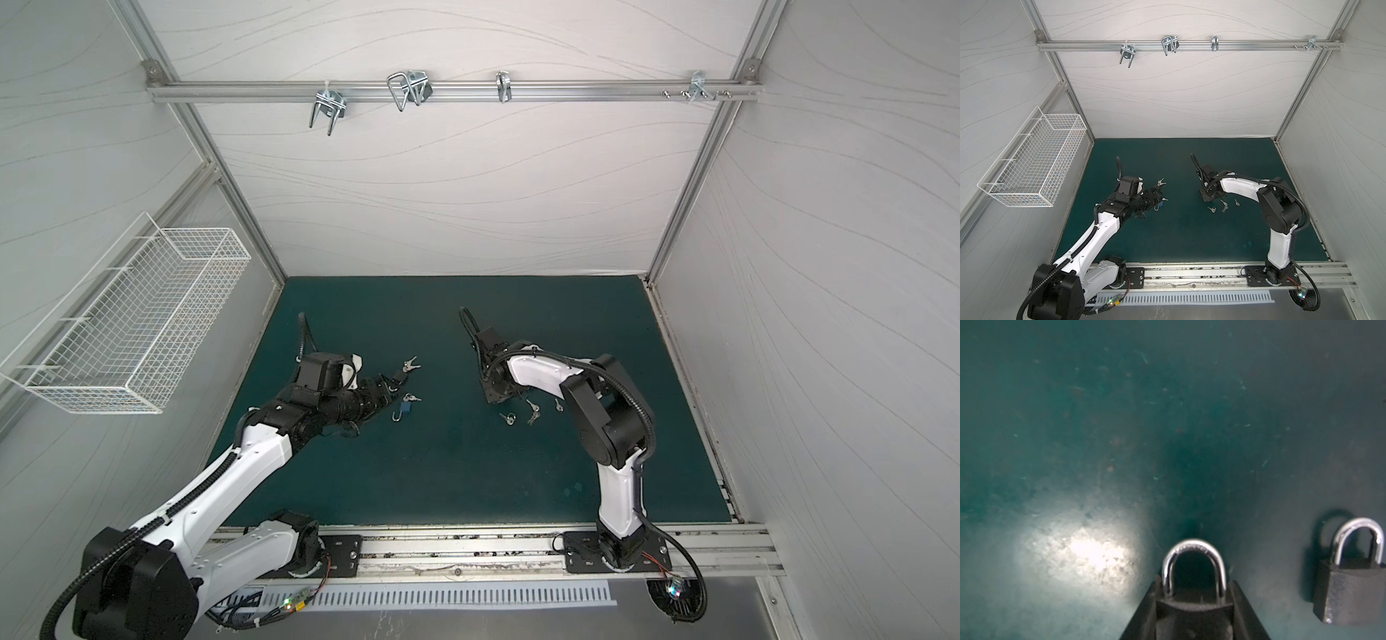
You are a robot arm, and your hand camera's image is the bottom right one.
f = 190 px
**What's the camera depth reading for the black padlock at pixel [1194, 631]? Reply in plain English.**
The photo places the black padlock at pixel [1194, 631] at a depth of 2.9in.

